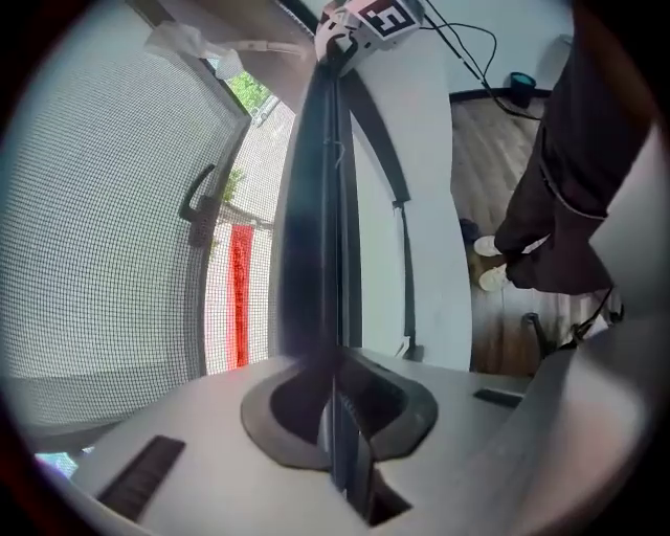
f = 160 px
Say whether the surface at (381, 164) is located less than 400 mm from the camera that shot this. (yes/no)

no

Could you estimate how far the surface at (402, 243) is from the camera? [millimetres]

885

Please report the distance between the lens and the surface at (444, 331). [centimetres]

71.7

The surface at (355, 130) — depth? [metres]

0.471

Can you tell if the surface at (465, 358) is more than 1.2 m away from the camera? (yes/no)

no

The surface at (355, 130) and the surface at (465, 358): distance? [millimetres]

1179

